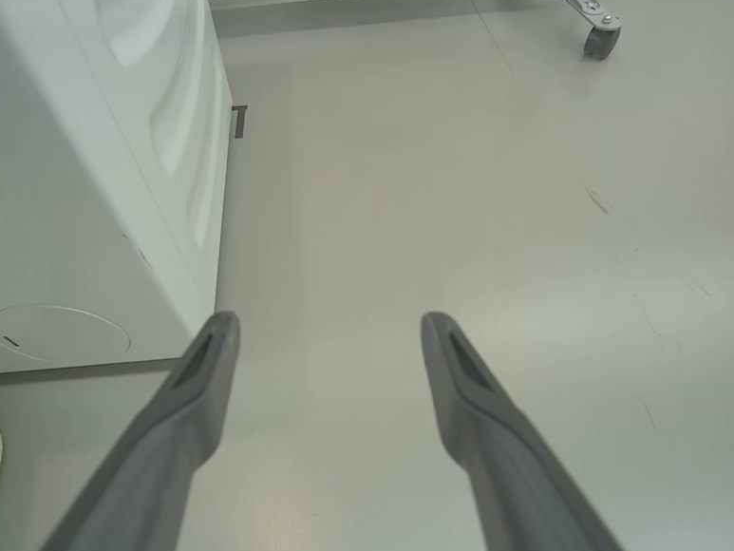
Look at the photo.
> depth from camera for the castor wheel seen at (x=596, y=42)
33.5 inches
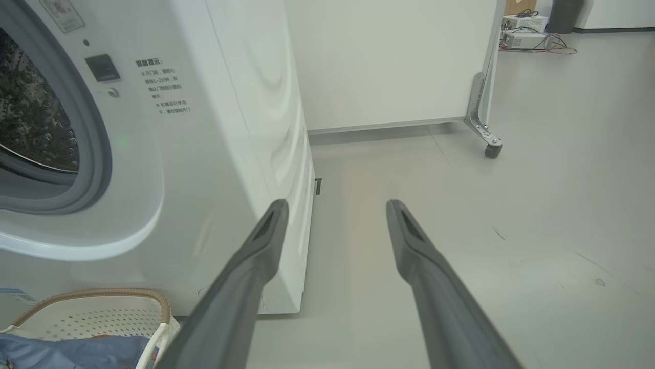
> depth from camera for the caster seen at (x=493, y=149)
33.2 inches
